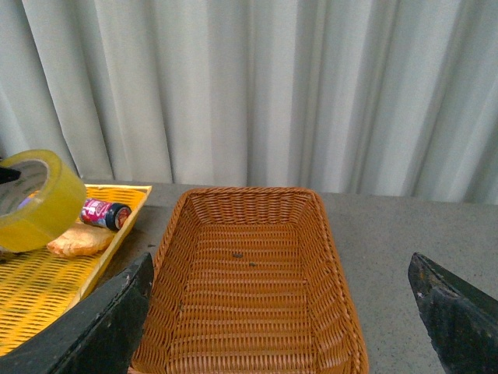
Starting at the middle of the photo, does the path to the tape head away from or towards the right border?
away from
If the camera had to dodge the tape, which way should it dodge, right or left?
right
